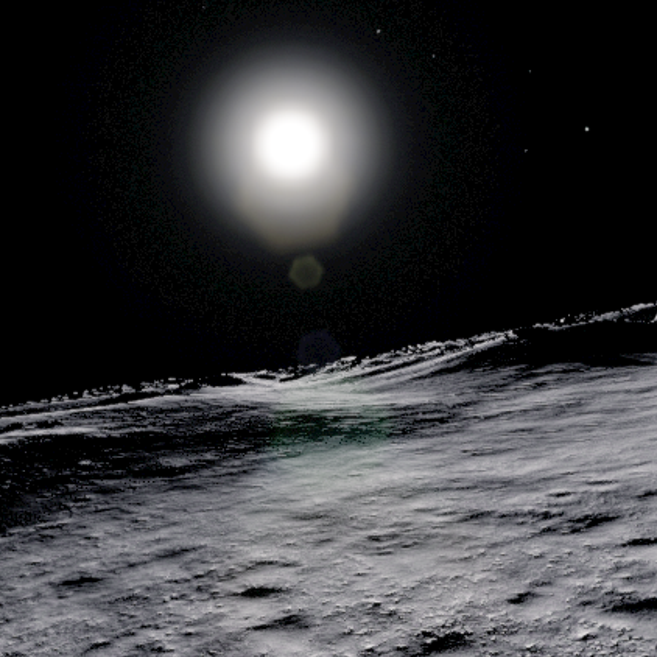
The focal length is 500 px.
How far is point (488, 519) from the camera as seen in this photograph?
950 cm

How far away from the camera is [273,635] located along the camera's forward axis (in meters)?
6.63

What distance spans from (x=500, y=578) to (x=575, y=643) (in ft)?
5.76

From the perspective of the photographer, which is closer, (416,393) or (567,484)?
(567,484)

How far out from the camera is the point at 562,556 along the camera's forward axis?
7486mm

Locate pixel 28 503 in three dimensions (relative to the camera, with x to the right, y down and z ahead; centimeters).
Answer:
(-942, 551, 1549)

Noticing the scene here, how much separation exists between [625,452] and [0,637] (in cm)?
1299

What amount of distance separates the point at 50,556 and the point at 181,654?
6.43 m

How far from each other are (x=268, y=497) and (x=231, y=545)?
305 cm

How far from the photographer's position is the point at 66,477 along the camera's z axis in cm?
1770

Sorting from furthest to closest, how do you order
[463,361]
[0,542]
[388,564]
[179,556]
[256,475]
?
[463,361]
[256,475]
[0,542]
[179,556]
[388,564]

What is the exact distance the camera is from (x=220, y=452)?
19201 mm

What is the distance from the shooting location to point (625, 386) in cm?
2155

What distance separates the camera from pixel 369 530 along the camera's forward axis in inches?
392

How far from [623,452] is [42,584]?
12896mm

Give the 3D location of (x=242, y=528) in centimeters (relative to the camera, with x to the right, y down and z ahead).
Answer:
(-194, 444, 1114)

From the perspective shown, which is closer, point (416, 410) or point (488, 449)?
point (488, 449)

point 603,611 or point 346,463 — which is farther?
point 346,463

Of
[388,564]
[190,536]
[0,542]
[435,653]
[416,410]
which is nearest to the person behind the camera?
[435,653]

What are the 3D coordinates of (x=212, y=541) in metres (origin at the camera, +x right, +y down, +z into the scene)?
(-2.48, 4.50, 10.62)

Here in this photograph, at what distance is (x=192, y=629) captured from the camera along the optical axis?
23.5ft

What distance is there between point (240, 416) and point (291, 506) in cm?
1312

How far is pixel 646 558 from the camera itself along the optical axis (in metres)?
6.98
